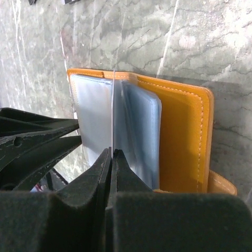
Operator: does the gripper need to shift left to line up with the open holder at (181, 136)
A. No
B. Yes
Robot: A
